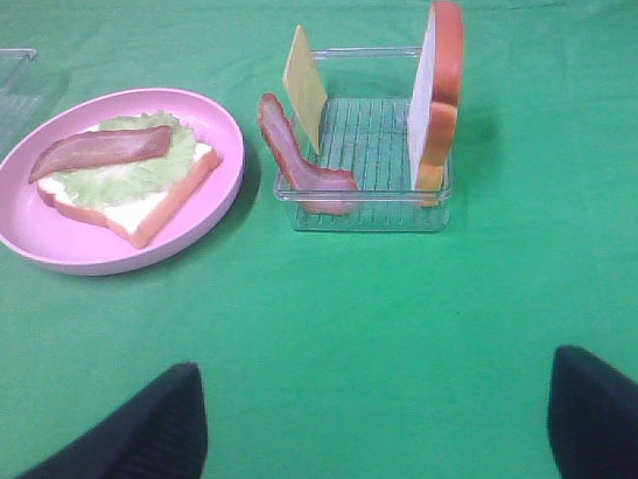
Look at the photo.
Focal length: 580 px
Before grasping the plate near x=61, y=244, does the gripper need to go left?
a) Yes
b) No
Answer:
a
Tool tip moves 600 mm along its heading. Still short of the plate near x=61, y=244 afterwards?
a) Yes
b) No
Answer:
b
